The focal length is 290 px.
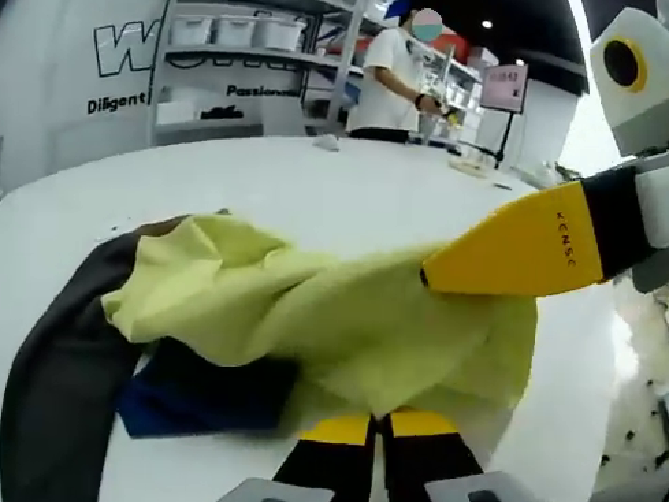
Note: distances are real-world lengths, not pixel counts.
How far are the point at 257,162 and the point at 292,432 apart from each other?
0.66 m

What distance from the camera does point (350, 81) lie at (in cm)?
281.4

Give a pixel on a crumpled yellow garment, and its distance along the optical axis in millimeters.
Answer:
[319, 313], 114 millimeters

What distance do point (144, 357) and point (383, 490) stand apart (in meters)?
0.20

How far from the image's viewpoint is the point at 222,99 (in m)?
2.27

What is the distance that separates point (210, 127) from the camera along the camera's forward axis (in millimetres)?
1819

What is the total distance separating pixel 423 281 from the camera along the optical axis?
92mm

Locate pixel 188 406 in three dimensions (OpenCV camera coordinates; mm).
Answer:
(-96, 94, 147)

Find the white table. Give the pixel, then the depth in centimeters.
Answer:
(333,183), 61.0 centimeters

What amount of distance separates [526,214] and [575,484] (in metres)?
0.24

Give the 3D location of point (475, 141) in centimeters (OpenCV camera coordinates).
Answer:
(241.5, -199.9, 444.5)

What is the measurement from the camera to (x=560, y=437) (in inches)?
5.98

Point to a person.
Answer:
[387, 81]

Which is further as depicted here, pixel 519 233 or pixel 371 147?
pixel 371 147

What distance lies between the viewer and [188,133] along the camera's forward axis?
67.66 inches

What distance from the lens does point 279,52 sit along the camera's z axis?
1766 millimetres

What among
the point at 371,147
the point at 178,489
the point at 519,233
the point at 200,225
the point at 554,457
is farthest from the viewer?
the point at 371,147

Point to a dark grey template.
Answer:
[45, 389]

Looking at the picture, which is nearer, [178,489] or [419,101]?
[178,489]

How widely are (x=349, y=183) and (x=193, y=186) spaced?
12.96 inches

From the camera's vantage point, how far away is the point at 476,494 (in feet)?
0.14
